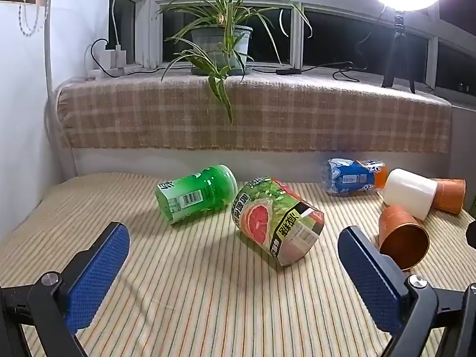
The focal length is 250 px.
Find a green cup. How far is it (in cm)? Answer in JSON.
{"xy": [196, 193], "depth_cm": 36.6}
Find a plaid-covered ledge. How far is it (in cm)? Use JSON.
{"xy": [255, 113], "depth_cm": 47.0}
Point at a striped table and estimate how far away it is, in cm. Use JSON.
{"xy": [189, 306], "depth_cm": 23.4}
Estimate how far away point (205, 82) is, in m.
0.450
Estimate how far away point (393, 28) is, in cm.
107.6
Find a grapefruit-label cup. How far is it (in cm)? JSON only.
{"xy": [278, 222], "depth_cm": 27.3}
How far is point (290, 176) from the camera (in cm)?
51.7
